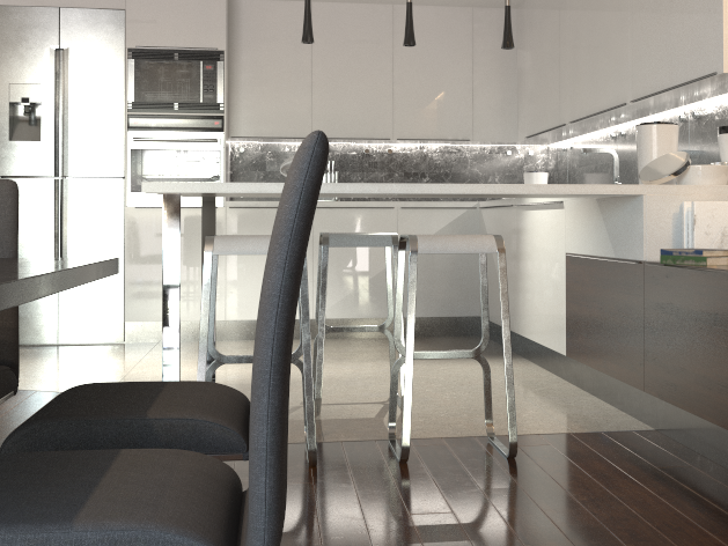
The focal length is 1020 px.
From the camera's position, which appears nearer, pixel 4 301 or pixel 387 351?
pixel 4 301

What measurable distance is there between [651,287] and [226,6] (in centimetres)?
435

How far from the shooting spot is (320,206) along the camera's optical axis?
7.38m

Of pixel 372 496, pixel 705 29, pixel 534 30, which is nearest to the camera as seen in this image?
pixel 372 496

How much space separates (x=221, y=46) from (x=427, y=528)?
16.8ft

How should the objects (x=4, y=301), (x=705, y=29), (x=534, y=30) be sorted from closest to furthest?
1. (x=4, y=301)
2. (x=705, y=29)
3. (x=534, y=30)

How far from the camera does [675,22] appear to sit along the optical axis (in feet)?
15.0

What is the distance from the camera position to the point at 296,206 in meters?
1.28

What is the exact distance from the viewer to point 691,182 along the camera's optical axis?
4191 mm

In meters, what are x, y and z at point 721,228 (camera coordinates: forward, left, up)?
(3.99, -1.44, 0.18)

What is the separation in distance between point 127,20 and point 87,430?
18.9ft

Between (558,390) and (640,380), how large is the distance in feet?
3.17

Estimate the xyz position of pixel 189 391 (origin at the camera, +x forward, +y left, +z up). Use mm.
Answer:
(2214, 367, -249)

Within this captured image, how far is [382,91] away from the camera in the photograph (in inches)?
300

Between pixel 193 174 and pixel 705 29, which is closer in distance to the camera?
pixel 705 29

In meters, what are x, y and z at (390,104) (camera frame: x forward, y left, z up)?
(7.64, -0.20, 1.27)

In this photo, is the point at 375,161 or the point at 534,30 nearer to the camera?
the point at 534,30

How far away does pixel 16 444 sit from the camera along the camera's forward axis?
193 cm

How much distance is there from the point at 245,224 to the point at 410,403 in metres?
3.97

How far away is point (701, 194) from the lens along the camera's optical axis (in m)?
4.11

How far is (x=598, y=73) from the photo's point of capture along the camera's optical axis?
5719 mm

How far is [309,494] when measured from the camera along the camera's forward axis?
3242mm

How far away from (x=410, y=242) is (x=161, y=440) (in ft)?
5.83
